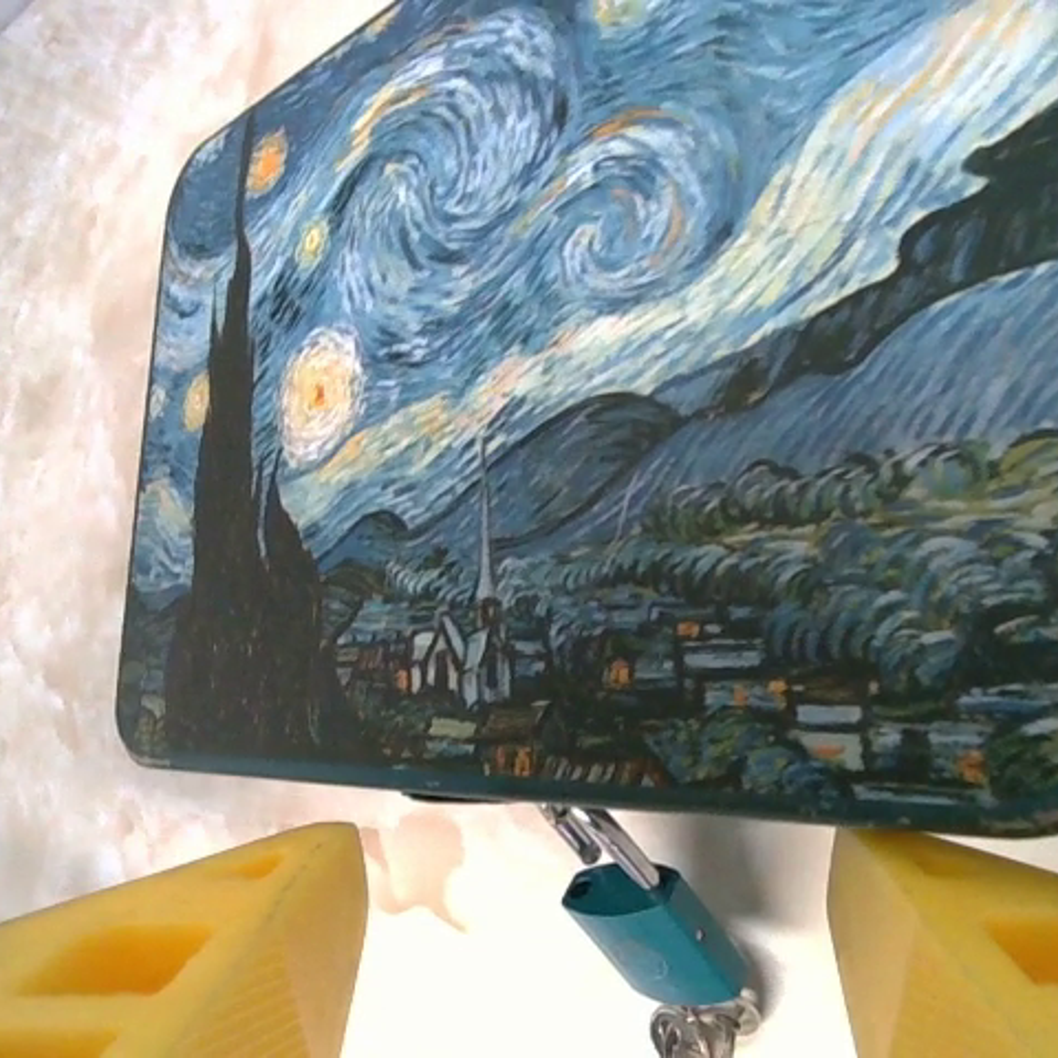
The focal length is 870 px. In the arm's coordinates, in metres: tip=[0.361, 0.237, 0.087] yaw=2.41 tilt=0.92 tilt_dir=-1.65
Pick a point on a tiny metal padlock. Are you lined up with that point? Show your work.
Tiny metal padlock: pixel (653, 931)
Where the gripper would land, going straight down: (608, 864)
Gap right in the picture ≈ -0.026 m (measured in the arm's xy plane; from this camera angle, the point appears right of the landing spot)
Gap up in the picture ≈ -0.018 m
Picture right, in the arm's axes = (cos(yaw), sin(yaw)) = (cos(2.41), sin(2.41)) = (-0.744, 0.668)
Picture up, in the arm's axes = (-sin(yaw), cos(yaw)) = (-0.668, -0.744)
Move = gap right * picture right + gap up * picture up = -0.026 * (-0.744, 0.668) + (-0.018) * (-0.668, -0.744) = (0.031, -0.004) m
Goal = tip + move = (0.361, 0.237) + (0.031, -0.004) = (0.392, 0.233) m
Distance to move = sqrt(0.031^2 + (-0.004)^2) = 0.031 m
Lined up (within 0.02 m)? 0.031 >= 0.02, so no
